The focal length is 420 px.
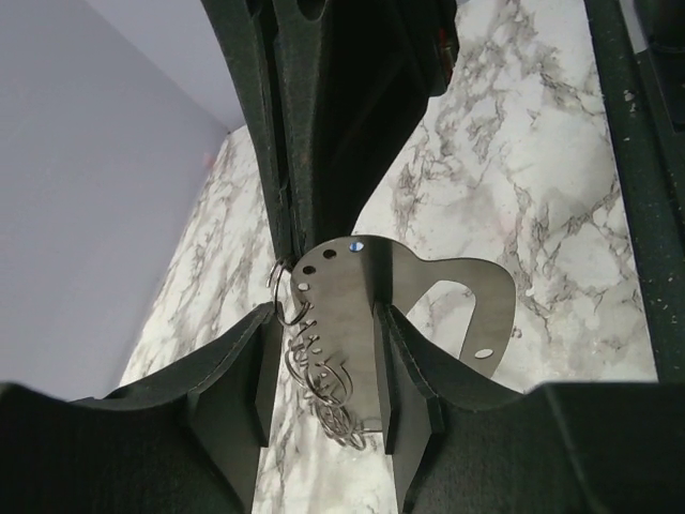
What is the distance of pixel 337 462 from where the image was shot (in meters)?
0.360

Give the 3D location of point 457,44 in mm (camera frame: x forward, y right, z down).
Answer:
(148, 40, -77)

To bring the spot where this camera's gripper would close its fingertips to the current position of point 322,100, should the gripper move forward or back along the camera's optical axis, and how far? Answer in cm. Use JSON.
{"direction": "back", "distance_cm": 2.8}

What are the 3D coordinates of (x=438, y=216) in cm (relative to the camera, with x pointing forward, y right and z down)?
(43.3, 9.5, -4.7)

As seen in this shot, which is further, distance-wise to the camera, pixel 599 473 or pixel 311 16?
pixel 311 16

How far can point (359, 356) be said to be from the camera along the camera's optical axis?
0.165m

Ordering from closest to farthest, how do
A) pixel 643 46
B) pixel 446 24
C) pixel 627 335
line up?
pixel 446 24 < pixel 627 335 < pixel 643 46

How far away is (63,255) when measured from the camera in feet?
2.125

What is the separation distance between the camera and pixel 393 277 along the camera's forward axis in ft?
0.481

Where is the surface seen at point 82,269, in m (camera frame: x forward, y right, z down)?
(0.667, -0.423, 0.011)

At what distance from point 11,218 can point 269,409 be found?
25.99 inches

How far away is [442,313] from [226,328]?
31.3 cm

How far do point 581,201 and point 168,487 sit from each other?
367 millimetres

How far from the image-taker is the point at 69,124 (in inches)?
26.94

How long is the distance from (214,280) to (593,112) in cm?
53.0

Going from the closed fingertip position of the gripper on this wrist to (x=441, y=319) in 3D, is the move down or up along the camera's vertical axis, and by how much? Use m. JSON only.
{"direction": "down", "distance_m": 0.032}

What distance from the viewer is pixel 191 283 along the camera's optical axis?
688mm

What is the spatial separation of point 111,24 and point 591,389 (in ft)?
3.220

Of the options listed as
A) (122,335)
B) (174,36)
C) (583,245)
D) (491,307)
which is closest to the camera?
(491,307)

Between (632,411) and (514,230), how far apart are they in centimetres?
36.1

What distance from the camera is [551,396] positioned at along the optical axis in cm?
3.5

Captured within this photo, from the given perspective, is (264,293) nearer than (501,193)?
No

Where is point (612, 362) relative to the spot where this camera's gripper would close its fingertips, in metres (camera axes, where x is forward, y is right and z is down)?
(0.126, 0.183, 0.047)

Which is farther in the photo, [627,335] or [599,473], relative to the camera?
[627,335]

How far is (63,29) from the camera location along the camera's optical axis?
27.65 inches

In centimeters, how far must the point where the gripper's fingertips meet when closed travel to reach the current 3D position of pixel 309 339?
1.5

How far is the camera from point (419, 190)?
469mm
